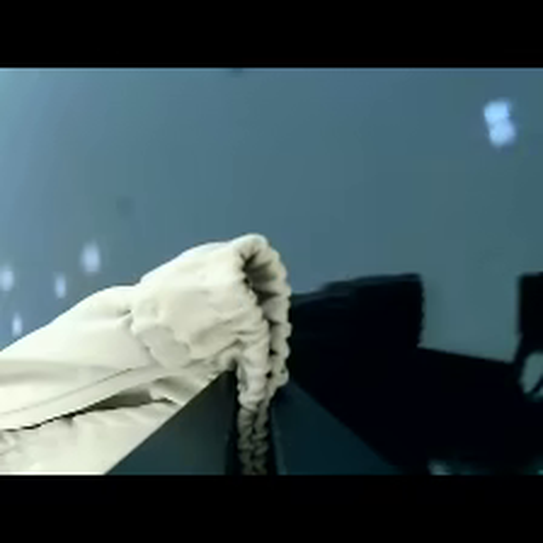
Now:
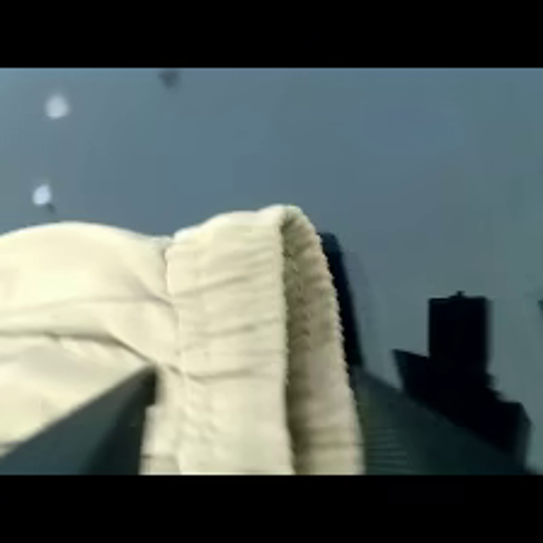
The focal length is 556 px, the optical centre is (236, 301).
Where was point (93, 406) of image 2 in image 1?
on the gripper
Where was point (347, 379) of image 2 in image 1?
moved
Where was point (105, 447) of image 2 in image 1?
on the gripper
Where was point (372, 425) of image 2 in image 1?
on the gripper
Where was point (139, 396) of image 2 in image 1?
on the gripper
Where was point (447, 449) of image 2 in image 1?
on the gripper
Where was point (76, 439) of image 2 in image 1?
on the gripper
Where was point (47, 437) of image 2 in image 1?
on the gripper
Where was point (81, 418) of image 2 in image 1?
on the gripper
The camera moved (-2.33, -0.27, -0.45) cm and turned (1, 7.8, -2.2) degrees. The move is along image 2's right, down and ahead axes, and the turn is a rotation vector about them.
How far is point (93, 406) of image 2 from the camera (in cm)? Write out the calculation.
Match in image 1: it moves with the camera, so can't triangulate
Depth ≈ 13.4 cm
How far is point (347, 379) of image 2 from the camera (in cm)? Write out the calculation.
Match in image 1: it moved, so can't triangulate
Depth ≈ 17.0 cm
